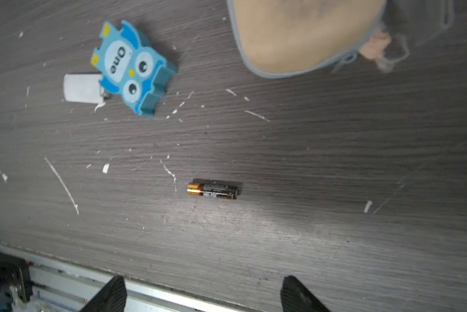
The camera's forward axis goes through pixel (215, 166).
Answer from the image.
1. Tell me the x, y, z offset in m from the gripper's fingertips to the loose battery, along camera axes x right, y down, z forward.
(0.008, -0.036, 0.070)
